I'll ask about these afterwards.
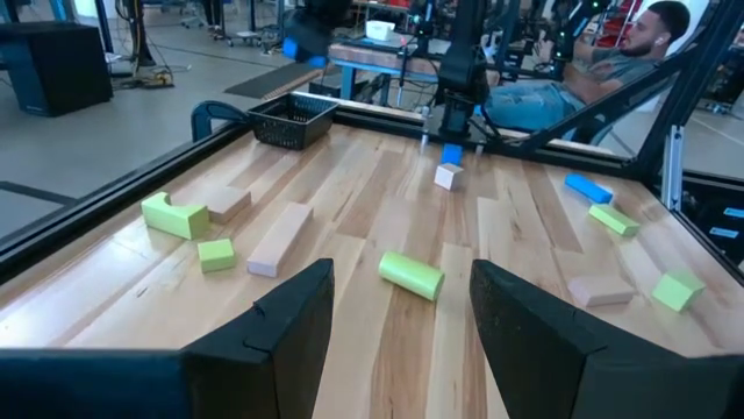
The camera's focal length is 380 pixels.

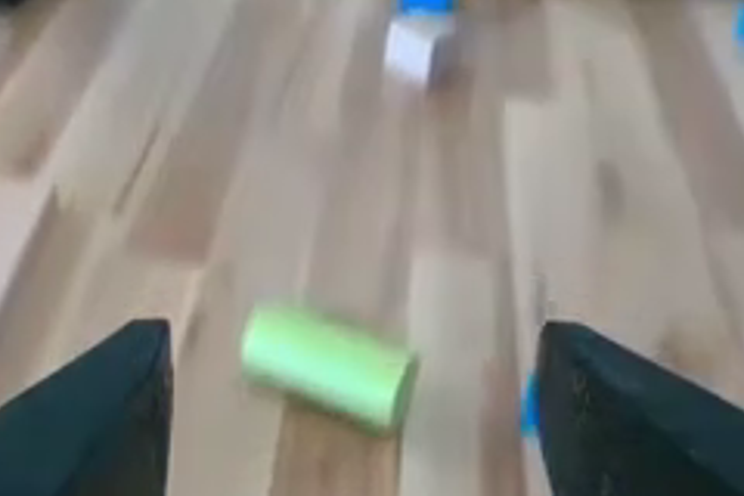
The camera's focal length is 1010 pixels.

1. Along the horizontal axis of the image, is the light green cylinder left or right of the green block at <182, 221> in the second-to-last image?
right
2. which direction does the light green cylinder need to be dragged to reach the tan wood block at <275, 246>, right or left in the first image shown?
left
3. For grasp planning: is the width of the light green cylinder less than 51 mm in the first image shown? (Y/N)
Y
